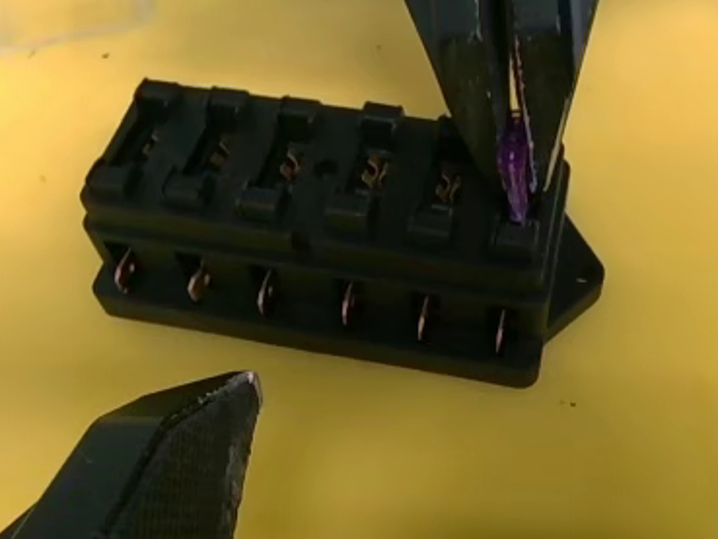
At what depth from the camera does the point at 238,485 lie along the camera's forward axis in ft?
0.32

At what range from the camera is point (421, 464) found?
5.56 inches

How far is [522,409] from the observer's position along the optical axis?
145mm

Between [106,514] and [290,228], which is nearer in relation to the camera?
[106,514]

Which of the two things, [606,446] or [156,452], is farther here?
[606,446]

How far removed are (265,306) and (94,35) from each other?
0.12 meters

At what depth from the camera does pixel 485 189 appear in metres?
0.14

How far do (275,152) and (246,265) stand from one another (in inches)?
0.88

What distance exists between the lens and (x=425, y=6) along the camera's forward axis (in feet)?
0.41

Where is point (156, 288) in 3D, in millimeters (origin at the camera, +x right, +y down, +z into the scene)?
(-40, 4, 159)

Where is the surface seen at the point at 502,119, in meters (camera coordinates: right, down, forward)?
(0.024, -0.024, 0.125)

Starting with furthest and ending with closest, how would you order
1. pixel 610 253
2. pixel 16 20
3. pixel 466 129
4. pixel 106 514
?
pixel 16 20 > pixel 610 253 > pixel 466 129 > pixel 106 514

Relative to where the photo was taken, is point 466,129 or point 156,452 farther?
point 466,129

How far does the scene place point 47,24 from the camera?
226 millimetres

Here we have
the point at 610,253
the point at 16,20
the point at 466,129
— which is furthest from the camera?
the point at 16,20

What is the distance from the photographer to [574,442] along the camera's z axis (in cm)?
13.9

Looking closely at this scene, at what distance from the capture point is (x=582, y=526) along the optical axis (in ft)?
0.42

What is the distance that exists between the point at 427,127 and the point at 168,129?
0.167 ft

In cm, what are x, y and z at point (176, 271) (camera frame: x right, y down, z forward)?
(-3.5, 0.1, 15.5)

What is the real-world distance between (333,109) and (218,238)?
0.110 feet

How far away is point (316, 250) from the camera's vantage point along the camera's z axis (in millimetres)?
139
